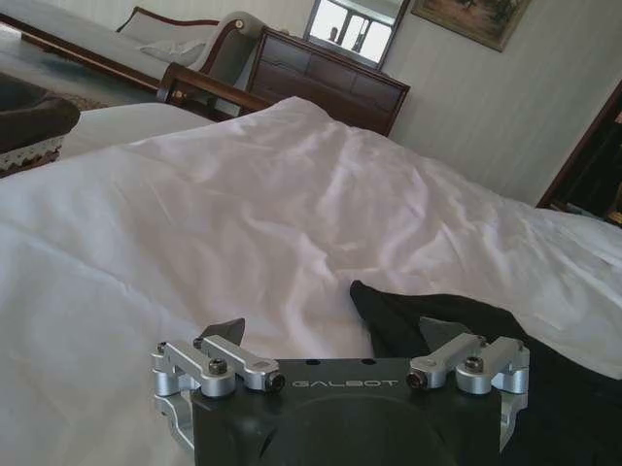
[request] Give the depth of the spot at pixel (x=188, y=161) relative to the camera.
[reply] 45.7cm from the camera.
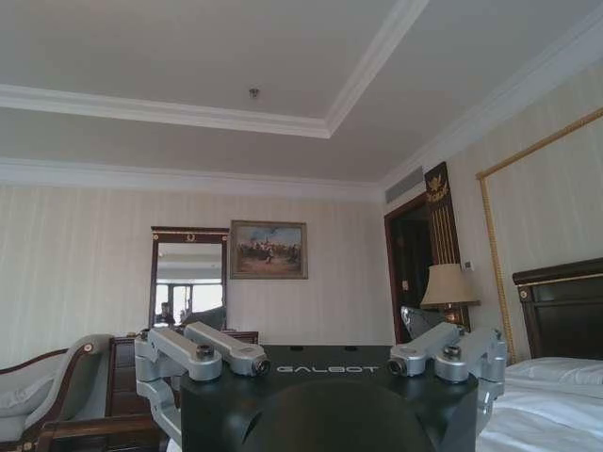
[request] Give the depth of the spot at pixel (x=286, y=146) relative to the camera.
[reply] 331.4cm from the camera.
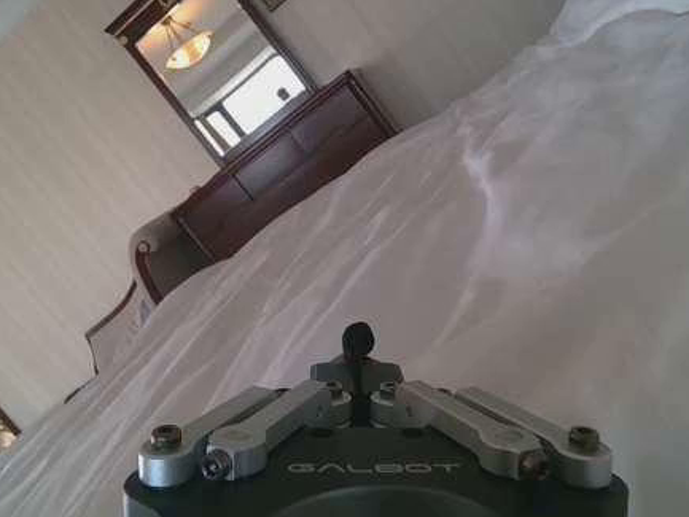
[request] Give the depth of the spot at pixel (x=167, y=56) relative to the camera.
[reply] 331.0cm from the camera.
